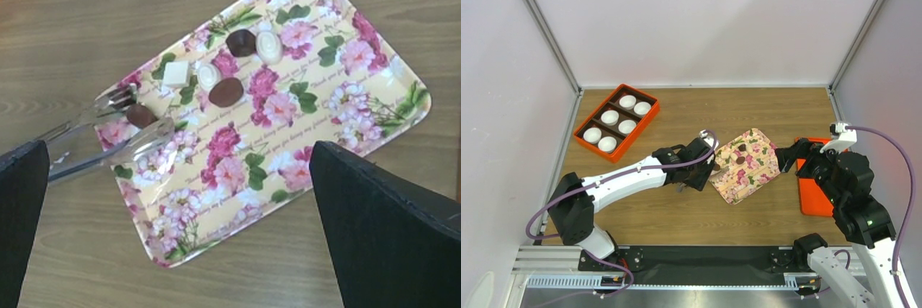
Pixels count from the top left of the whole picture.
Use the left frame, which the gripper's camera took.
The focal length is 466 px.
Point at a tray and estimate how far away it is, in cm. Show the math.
Pixel: (326, 110)
Opposite edges: (118, 189), (376, 31)
Span in the image = sqrt((376 - 118)^2 + (189 - 31)^2) = 303 px
Real span: about 29.8 cm
Distance = focal length * real span / span in the image = 466 * 29.8 / 303 = 45.8 cm
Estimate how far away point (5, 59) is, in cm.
64.3
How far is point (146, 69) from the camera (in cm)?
53.0
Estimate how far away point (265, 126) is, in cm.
45.8
